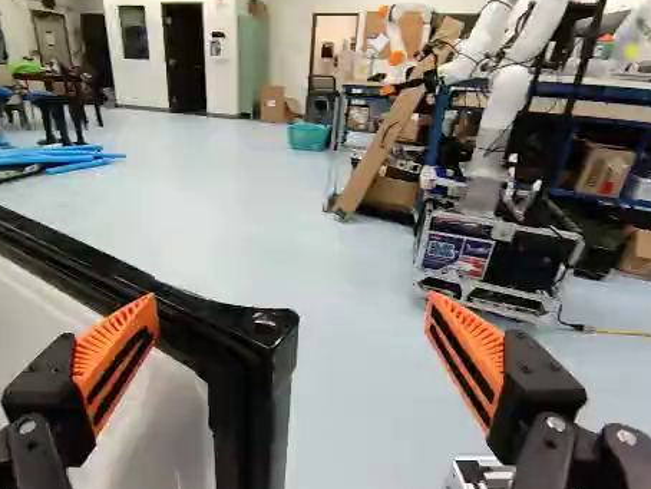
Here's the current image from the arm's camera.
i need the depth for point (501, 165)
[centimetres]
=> 151.5 centimetres.
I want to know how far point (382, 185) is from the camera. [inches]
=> 94.4 inches.
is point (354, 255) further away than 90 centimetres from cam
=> Yes.
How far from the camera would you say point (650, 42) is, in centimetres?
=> 185.7 centimetres.
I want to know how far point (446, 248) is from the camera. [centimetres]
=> 150.6 centimetres.
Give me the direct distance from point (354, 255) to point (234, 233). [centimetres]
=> 76.5 centimetres.
